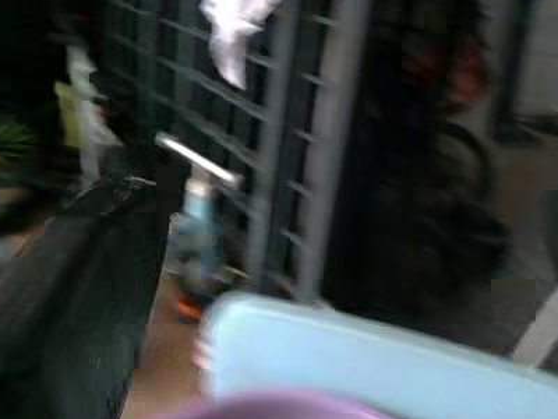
Tell me the distance from the viewpoint to the spot at <36, 305>. Give it in cm. -> 6.5cm.
Tell me the distance from the viewpoint to the spot at <385, 370>. Give it in cm. -> 52.0cm.
Tell me the distance from the viewpoint to the spot at <55, 306>. Give it in cm. -> 6.6cm.
